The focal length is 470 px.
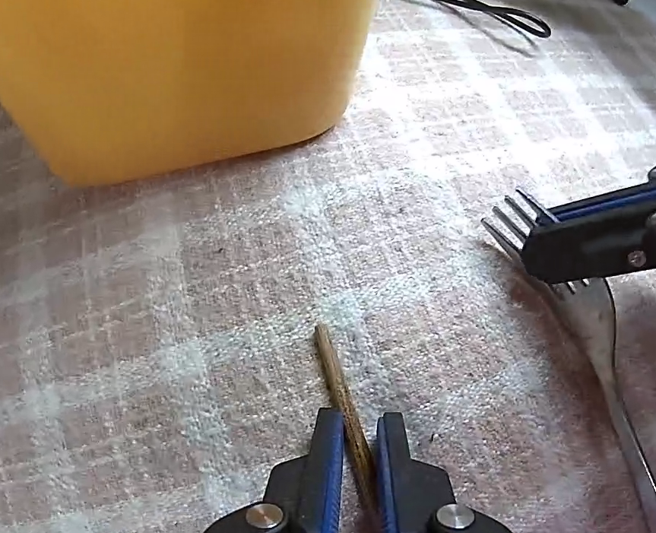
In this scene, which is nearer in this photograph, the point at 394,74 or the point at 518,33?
the point at 394,74

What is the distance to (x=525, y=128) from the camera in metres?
0.18

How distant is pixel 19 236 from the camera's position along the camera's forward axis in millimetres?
151

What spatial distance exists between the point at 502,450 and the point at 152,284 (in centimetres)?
12.2

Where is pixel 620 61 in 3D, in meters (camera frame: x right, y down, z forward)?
(0.168, -0.125, 0.217)

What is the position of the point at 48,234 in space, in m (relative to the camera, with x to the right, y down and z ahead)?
(-0.104, -0.014, 0.152)

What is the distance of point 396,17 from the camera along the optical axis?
210mm

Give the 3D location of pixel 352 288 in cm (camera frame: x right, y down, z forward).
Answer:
(0.8, 0.7, 14.6)

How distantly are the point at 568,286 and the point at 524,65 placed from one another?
0.390ft

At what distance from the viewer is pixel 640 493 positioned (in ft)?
0.40

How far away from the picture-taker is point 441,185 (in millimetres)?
167

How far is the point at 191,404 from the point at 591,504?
13.2cm

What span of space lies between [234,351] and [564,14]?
0.27m

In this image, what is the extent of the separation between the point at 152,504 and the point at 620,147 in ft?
0.78

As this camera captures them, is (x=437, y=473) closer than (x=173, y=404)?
Yes

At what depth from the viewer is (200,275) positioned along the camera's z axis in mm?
144

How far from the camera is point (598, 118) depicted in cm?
19.3

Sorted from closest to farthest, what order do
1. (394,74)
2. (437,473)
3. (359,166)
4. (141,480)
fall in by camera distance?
(437,473), (141,480), (359,166), (394,74)

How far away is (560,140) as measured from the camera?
18.3cm

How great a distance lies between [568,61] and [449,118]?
97 millimetres

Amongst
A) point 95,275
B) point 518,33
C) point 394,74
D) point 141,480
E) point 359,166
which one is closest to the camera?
point 141,480

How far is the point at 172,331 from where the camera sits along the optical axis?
0.446 ft

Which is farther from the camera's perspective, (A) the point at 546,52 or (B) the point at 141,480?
(A) the point at 546,52
